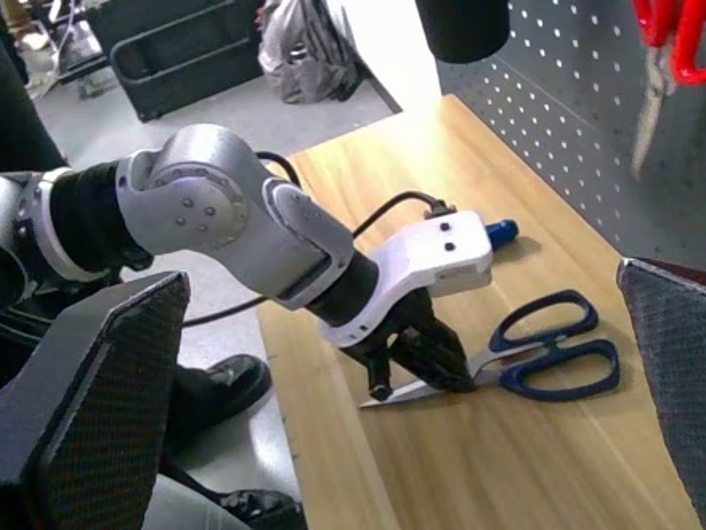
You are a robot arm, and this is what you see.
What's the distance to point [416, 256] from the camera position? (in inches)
14.9

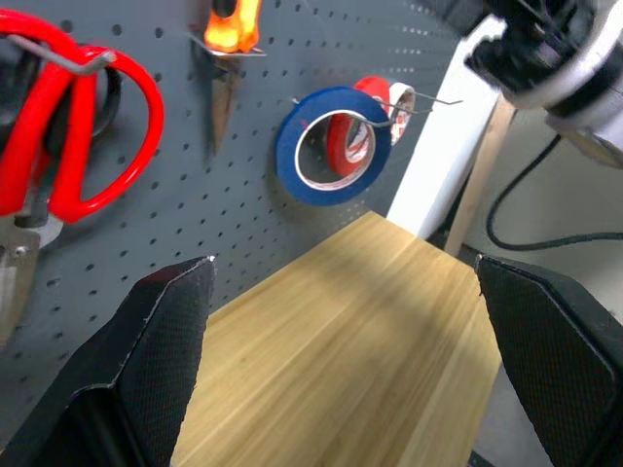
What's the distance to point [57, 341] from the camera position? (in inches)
10.9

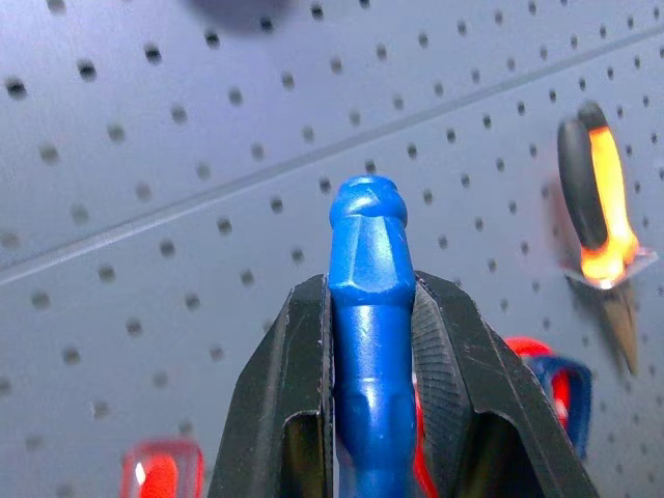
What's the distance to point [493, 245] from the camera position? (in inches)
9.1

